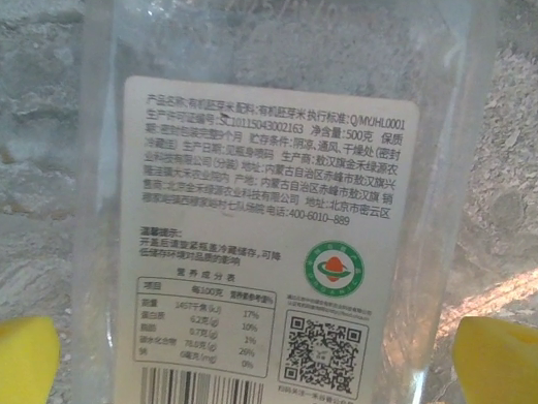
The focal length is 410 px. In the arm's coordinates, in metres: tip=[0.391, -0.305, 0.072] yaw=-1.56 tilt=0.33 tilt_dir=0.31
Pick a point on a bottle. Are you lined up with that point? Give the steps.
Bottle: pixel (371, 75)
Going straight down, the gripper lands at: (269, 268)
Offset right in the image ≈ 0.033 m
Offset up in the image ≈ 0.065 m
Image right, in the arm's axes = (cos(yaw), sin(yaw)) = (cos(-1.56), sin(-1.56)) = (0.011, -1.000)
Image up, in the arm's axes = (-sin(yaw), cos(yaw)) = (1.000, 0.011)
Move = offset right × image right + offset up × image up = 0.033 × (0.011, -1.000) + 0.065 × (1.000, 0.011) = (0.065, -0.032) m
Goal = tip + move = (0.391, -0.305) + (0.065, -0.032) = (0.456, -0.337) m
Length of the move = √(0.065² + (-0.032)²) = 0.072 m
Lined up (within 0.02 m)? 0.072 ≥ 0.02, so no
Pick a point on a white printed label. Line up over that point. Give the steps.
White printed label: pixel (262, 194)
Going straight down, the gripper lands at: (269, 268)
Offset right in the image ≈ -0.002 m
Offset up in the image ≈ 0.027 m
Image right, in the arm's axes = (cos(yaw), sin(yaw)) = (cos(-1.56), sin(-1.56)) = (0.011, -1.000)
Image up, in the arm's axes = (-sin(yaw), cos(yaw)) = (1.000, 0.011)
Move = offset right × image right + offset up × image up = -0.002 × (0.011, -1.000) + 0.027 × (1.000, 0.011) = (0.027, 0.002) m
Goal = tip + move = (0.391, -0.305) + (0.027, 0.002) = (0.418, -0.303) m
Length of the move = √(0.027² + 0.002²) = 0.027 m
Lined up before the move (within 0.02 m)? 0.027 ≥ 0.02, so no
